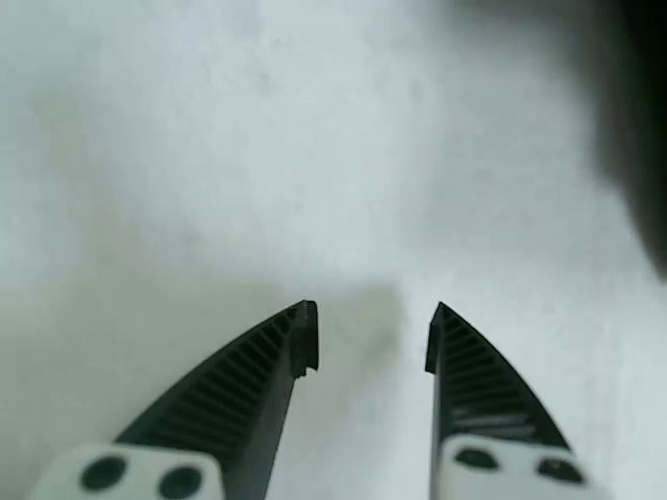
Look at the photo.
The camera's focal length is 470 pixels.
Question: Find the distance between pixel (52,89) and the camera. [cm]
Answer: 14.2 cm.

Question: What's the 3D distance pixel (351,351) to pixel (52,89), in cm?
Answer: 11.9 cm.

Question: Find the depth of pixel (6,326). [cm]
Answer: 13.5 cm.

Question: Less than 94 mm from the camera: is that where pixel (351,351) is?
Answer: No.

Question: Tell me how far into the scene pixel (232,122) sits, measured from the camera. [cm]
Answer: 14.2 cm.

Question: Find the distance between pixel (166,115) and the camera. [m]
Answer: 0.142 m.

